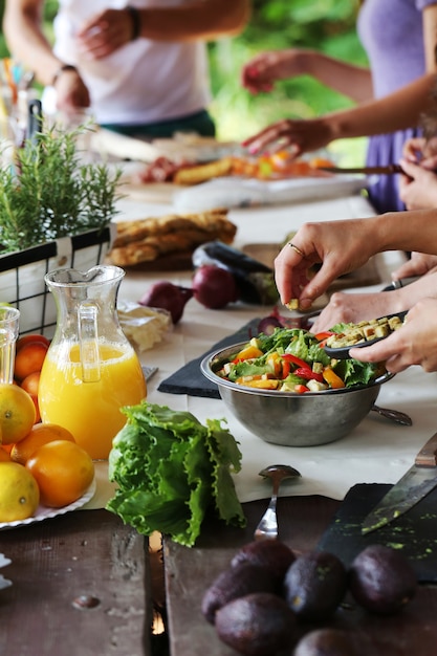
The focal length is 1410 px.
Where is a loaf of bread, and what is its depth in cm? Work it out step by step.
Pixel: (168, 236)
Endpoints: (111, 248), (233, 223)
Apparent span = √((233 − 111)² + (248 − 223)²) = 125 px
Real span ≈ 22.6 cm
Depth = focal length × real span ÷ apparent span = 1410 × 22.6 ÷ 125 = 254.9 cm
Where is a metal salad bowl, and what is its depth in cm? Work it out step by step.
Pixel: (292, 408)
Endpoints: (202, 372), (362, 418)
Apparent span = √((362 − 202)² + (418 − 372)²) = 166 px
Real span ≈ 20.6 cm
Depth = focal length × real span ÷ apparent span = 1410 × 20.6 ÷ 166 = 175.0 cm
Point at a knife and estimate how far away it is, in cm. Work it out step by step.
Pixel: (364, 170)
Endpoints: (318, 168), (401, 170)
Apparent span = √((401 − 318)² + (170 − 168)²) = 83 px
Real span ≈ 15.9 cm
Depth = focal length × real span ÷ apparent span = 1410 × 15.9 ÷ 83 = 270.1 cm
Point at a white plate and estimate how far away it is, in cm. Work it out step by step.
Pixel: (263, 192)
Endpoints: (173, 200), (364, 183)
Apparent span = √((364 − 173)² + (200 − 183)²) = 192 px
Real span ≈ 42.0 cm
Depth = focal length × real span ÷ apparent span = 1410 × 42.0 ÷ 192 = 308.4 cm
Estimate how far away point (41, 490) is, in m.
1.629
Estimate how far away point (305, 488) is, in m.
1.691
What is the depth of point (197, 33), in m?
3.554
